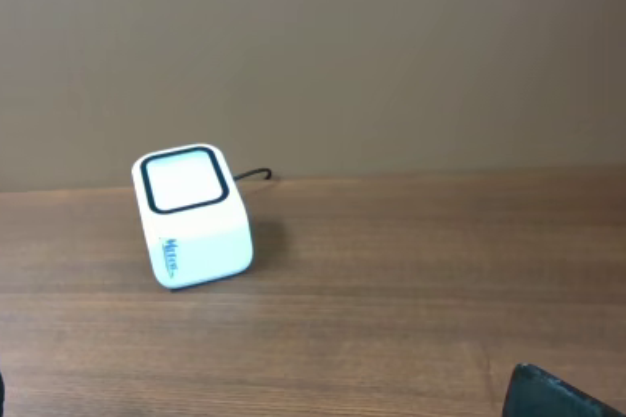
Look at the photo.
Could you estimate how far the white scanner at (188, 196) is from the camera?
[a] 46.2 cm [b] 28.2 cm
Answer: a
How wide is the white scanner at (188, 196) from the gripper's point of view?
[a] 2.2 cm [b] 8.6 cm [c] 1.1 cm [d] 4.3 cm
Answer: b
